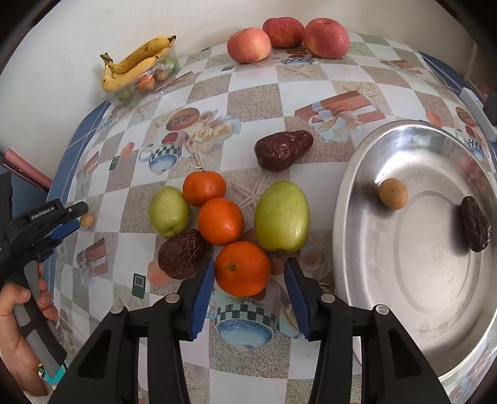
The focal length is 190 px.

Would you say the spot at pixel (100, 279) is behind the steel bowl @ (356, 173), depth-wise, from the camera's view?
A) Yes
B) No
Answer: A
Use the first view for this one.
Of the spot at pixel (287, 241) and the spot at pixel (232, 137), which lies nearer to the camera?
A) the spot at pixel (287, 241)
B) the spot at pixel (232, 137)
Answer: A
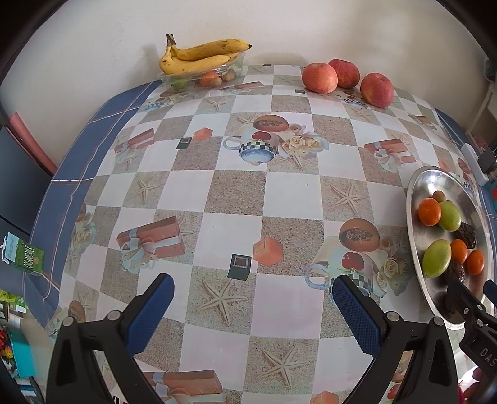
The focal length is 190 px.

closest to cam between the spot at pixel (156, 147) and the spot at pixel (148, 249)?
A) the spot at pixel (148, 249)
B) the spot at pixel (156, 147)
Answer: A
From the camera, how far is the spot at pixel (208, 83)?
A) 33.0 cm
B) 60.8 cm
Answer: A
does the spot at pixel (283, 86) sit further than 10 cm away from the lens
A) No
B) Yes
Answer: B
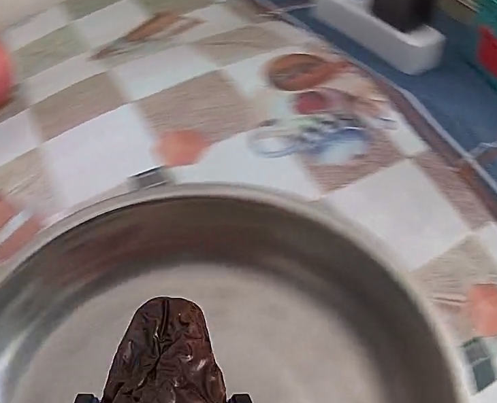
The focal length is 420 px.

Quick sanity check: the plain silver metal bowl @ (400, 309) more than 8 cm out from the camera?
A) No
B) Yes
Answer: B
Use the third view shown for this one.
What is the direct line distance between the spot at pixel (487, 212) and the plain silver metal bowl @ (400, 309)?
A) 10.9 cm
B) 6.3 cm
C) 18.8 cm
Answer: A
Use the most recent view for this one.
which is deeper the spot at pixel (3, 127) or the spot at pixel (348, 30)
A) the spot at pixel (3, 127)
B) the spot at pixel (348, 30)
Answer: B
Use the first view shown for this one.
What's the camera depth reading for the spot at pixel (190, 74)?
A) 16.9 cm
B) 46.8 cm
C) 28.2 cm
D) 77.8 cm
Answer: C
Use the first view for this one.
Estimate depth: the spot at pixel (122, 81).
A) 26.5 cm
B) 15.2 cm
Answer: A
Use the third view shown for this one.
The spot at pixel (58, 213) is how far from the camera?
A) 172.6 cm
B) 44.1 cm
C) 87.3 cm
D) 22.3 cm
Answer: D
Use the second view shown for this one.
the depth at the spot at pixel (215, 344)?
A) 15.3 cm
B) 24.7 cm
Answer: A
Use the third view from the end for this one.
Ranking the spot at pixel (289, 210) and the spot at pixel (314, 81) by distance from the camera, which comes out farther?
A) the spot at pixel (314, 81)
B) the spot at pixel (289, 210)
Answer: A
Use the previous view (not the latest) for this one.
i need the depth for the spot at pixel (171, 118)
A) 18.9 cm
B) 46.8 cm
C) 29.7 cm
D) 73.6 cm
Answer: C
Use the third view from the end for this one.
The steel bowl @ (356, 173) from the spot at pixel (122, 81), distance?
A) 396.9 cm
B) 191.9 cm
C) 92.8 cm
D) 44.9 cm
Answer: D
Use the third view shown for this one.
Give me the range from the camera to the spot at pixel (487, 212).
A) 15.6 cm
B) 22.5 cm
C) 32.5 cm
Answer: B
